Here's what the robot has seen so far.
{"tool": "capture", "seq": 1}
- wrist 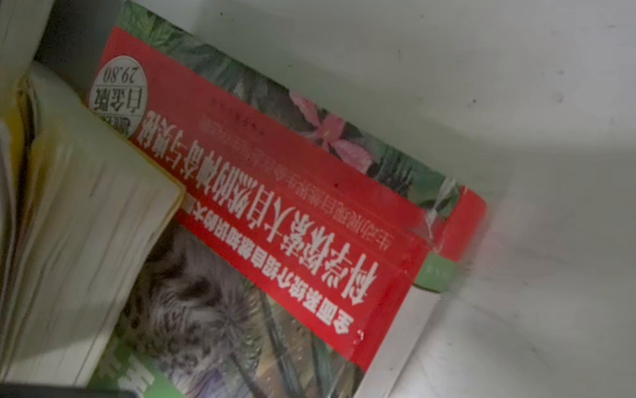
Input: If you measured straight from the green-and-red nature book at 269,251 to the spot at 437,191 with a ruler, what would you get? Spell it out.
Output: Six centimetres.
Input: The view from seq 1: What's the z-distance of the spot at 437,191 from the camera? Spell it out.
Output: Thirteen centimetres.
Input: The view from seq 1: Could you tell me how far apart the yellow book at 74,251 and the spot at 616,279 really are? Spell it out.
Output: Eighteen centimetres.
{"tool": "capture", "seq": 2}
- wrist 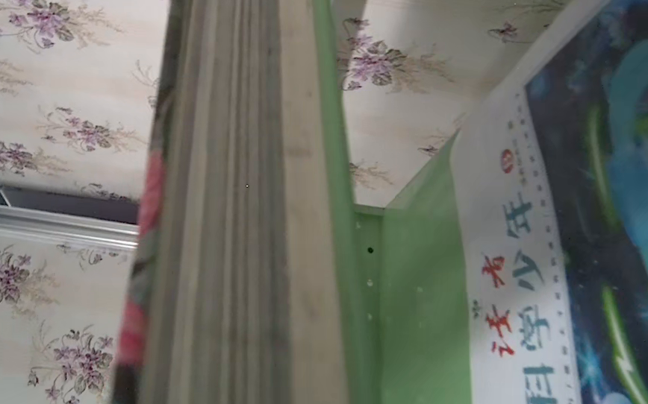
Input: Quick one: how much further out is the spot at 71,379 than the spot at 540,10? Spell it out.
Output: Thirty centimetres.
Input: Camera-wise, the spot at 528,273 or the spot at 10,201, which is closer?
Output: The spot at 528,273.
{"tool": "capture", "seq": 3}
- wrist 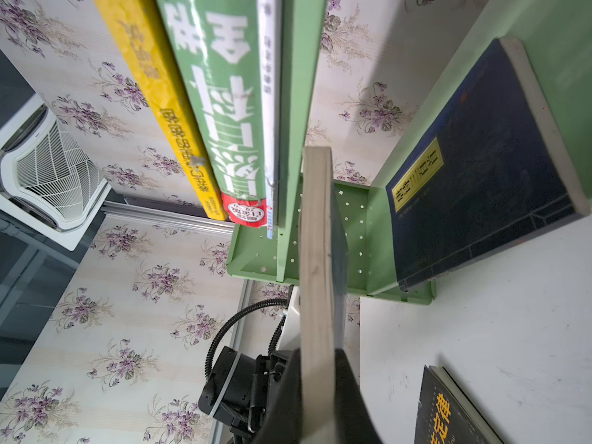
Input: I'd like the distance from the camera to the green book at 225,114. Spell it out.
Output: Nine centimetres.
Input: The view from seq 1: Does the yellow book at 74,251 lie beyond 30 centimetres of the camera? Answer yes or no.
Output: No.
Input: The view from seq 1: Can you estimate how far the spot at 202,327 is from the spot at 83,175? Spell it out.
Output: Six centimetres.
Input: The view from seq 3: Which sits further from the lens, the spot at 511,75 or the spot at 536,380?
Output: The spot at 536,380.
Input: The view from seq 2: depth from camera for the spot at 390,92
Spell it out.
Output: Sixty-one centimetres.
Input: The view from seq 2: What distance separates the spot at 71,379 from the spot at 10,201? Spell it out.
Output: Thirty-seven centimetres.
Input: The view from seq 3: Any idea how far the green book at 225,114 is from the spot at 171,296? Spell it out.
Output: Eighty-nine centimetres.
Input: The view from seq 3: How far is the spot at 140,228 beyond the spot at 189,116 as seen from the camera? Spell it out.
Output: Eighty-four centimetres.
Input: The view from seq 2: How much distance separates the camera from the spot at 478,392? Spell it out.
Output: Twenty-eight centimetres.
